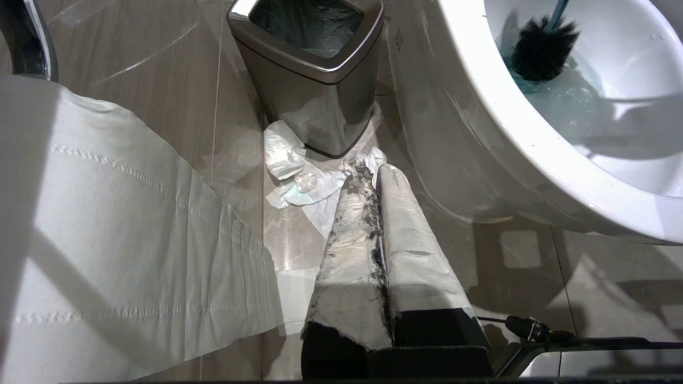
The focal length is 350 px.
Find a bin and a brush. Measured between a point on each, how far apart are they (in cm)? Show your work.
Bin: at (307, 39), depth ≈ 68.5 cm
Brush: at (548, 38), depth ≈ 54.3 cm
Offset across the image ≈ 40.2 cm
Depth offset = 68.5 - 54.3 = 14.2 cm
Distance = √(offset across the image² + depth offset²) = √(40.2² + 14.2²) = 42.6 cm
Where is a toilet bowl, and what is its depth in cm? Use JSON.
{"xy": [556, 152], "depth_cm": 33.5}
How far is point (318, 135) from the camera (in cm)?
75.2
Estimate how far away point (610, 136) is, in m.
0.48
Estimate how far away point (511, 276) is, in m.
0.73
